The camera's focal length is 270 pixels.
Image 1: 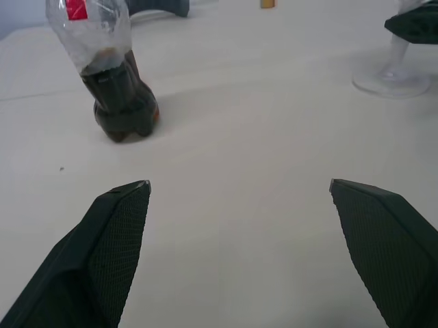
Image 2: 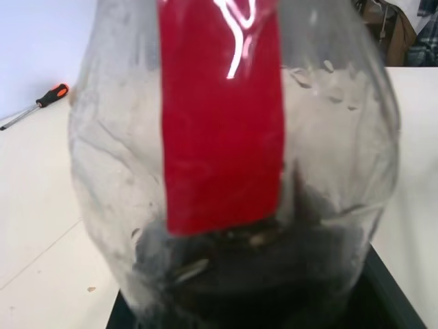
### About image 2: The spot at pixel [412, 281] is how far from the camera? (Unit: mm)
188

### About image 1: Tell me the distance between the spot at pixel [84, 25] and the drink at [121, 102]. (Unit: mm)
61

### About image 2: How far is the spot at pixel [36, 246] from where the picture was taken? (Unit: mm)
261

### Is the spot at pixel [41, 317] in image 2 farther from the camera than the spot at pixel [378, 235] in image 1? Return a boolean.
true

